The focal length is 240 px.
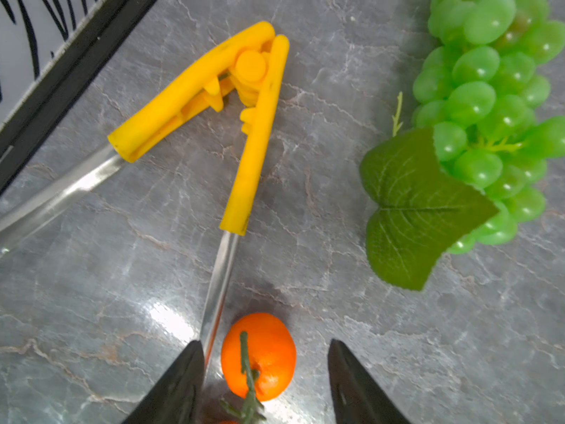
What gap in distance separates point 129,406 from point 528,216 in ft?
0.83

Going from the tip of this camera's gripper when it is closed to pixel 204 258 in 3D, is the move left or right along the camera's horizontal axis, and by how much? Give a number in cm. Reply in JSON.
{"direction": "left", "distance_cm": 4.2}

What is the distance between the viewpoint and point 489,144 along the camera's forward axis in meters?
0.13

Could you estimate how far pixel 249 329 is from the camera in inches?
5.08

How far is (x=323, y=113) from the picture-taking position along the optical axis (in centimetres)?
15.7

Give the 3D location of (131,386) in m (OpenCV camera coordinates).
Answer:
(-0.095, 0.102, 0.141)

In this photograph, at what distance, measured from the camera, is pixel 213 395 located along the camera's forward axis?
14.7 centimetres

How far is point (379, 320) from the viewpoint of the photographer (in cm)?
16.4

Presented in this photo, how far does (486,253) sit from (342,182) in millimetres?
114

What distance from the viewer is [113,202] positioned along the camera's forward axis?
138 millimetres

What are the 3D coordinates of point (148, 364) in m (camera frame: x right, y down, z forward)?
(-0.084, 0.090, 0.142)

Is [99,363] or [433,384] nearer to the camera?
[99,363]

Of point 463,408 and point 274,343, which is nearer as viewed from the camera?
point 274,343

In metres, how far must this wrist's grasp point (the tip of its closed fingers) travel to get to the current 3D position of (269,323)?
0.04

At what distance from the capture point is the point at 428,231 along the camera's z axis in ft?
0.36

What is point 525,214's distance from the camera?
13.4 cm

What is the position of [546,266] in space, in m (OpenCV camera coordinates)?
(0.189, 0.037, 0.182)

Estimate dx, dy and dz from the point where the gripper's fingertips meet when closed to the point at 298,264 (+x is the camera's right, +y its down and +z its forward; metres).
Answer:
(0.017, -0.020, 0.063)

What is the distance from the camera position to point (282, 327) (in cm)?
13.7

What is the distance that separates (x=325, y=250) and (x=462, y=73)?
0.11 meters

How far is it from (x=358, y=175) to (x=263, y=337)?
0.362 ft

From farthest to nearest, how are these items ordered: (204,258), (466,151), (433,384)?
(433,384) → (204,258) → (466,151)

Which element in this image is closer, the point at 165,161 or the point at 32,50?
the point at 165,161

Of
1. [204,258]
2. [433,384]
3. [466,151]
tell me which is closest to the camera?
[466,151]

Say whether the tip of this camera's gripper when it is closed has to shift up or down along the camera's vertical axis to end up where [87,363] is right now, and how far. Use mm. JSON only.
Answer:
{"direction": "down", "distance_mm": 35}

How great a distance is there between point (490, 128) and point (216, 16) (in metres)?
0.16

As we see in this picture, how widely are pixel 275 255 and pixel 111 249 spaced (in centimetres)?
10.2
